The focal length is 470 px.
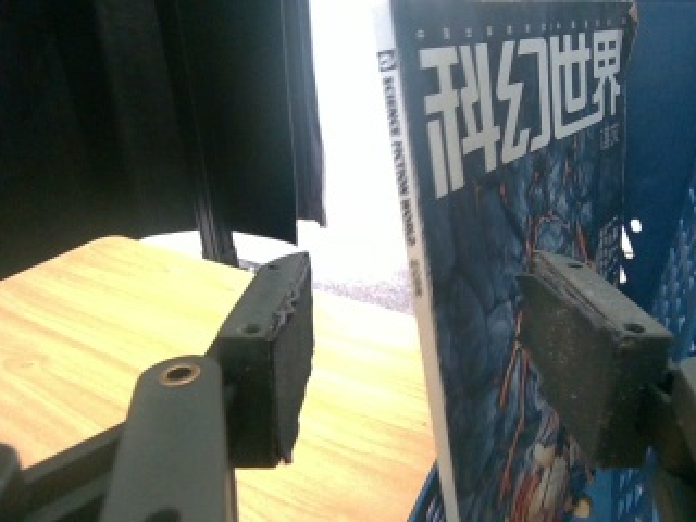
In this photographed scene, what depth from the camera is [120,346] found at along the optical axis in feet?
1.365

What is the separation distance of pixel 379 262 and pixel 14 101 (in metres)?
1.164

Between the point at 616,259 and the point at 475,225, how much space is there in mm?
204

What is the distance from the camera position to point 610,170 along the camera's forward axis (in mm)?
245

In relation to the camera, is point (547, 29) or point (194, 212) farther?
point (194, 212)

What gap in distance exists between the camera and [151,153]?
4.819 ft

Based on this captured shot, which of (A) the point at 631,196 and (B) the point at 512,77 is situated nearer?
(B) the point at 512,77

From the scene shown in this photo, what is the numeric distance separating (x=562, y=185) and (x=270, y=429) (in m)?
0.155

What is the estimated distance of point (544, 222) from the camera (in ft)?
0.558

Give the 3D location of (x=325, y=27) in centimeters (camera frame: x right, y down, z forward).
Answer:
(-7.8, -83.1, 168.3)

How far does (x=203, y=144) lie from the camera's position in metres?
1.476

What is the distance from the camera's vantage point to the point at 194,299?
47.8 cm

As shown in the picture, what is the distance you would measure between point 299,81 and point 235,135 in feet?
1.403

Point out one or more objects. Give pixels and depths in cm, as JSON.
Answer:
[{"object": "upright magazine", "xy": [518, 218], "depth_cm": 14.9}]

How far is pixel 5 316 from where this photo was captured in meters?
0.469

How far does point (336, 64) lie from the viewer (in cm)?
172.3

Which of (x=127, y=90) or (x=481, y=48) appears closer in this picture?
(x=481, y=48)

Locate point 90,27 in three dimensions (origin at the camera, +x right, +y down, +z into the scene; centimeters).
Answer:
(-65.6, -59.8, 124.6)
